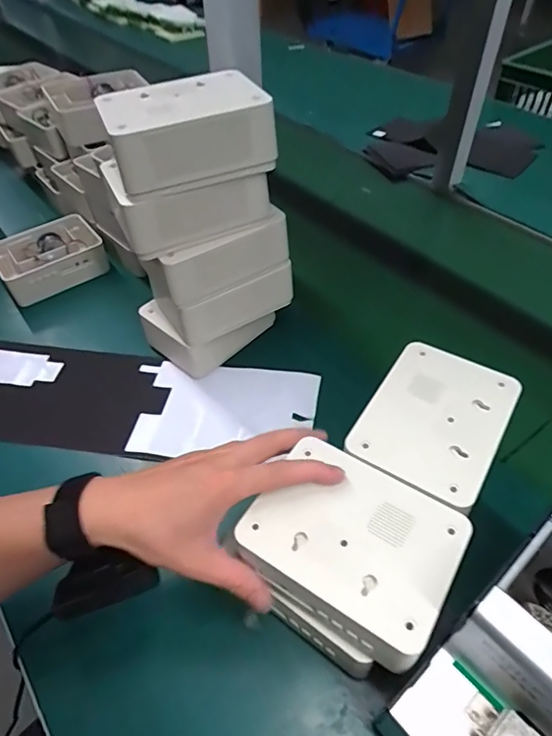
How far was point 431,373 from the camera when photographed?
16.43 inches

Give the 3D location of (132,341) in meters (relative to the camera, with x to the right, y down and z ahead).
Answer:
(-0.198, -0.037, 0.664)

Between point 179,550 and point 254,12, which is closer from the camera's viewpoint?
point 179,550

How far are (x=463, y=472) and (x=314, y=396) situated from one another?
230 mm

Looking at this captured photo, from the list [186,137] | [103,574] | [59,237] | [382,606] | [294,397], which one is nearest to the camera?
[382,606]

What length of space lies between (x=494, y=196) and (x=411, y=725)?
33.29 inches

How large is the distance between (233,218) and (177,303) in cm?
10.0

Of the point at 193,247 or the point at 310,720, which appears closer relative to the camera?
the point at 310,720

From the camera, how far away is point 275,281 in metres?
0.532

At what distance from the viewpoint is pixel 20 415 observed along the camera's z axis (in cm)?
54.7

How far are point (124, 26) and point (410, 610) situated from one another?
76.18 inches

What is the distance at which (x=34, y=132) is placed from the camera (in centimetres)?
77.0

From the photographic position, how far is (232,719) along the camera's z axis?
35.8cm

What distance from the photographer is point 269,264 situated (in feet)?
1.681

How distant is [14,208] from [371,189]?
0.762m

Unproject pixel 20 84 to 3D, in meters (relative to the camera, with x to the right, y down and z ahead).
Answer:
(-0.461, -0.513, 0.870)

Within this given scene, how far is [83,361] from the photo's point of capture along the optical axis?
60.4 centimetres

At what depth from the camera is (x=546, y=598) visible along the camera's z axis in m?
0.346

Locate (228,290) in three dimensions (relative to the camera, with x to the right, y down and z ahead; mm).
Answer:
(-50, -82, 506)

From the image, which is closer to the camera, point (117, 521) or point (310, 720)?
point (117, 521)

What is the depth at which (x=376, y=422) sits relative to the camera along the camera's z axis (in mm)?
390

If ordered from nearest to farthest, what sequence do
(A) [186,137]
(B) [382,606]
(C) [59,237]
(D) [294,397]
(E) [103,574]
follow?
(B) [382,606] < (E) [103,574] < (A) [186,137] < (D) [294,397] < (C) [59,237]

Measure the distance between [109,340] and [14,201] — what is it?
0.574 meters
